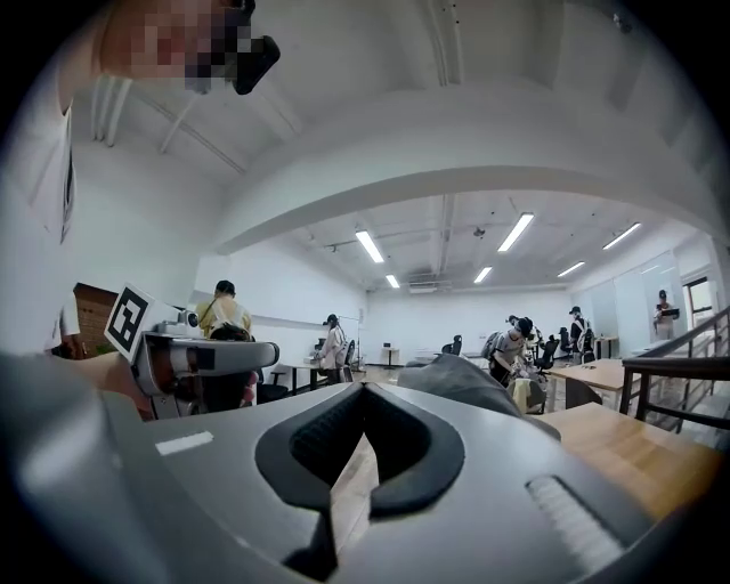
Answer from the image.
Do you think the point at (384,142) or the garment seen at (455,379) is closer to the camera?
garment seen at (455,379)
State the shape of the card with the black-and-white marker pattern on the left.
Square
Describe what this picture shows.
A fisheye view past a grey gripper with black jaws shows a large white room where several people stand or work near tables and chairs under bright ceiling lights.
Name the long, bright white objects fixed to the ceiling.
Ceiling lights
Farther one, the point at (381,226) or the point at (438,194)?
point at (381,226)
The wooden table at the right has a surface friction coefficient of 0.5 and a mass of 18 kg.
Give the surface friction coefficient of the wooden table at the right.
The wooden table's surface friction coefficient is 0.5.
